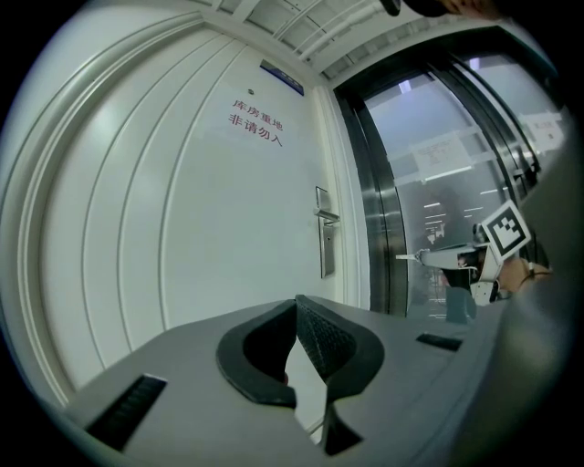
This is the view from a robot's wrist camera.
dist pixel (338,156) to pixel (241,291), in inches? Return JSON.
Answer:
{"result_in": 26.9}
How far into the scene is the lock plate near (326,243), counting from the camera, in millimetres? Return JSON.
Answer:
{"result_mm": 486}
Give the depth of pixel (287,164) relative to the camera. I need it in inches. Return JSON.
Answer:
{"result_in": 16.9}
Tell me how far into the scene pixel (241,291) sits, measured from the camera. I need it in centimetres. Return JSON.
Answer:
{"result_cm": 27.7}
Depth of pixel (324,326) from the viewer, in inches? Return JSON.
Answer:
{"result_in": 2.8}
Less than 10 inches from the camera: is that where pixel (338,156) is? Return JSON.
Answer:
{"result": false}
